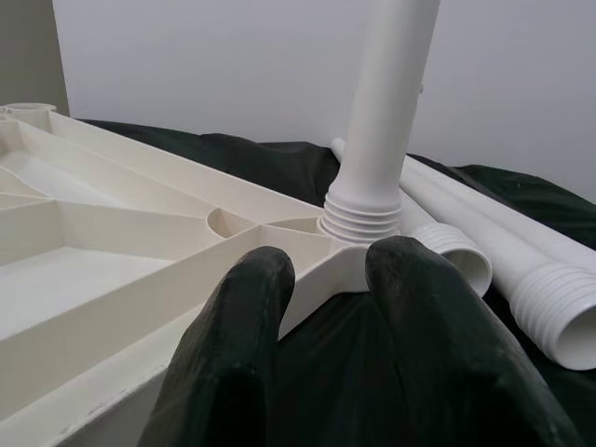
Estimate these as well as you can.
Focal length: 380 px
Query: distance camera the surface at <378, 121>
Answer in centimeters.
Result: 21.6 cm
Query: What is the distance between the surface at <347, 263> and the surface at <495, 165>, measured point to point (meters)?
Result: 0.460 m
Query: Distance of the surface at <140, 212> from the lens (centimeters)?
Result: 24.3 cm
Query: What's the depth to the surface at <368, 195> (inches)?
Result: 8.9 in
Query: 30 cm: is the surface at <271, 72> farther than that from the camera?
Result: Yes
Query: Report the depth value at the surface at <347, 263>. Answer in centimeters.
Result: 22.2 cm
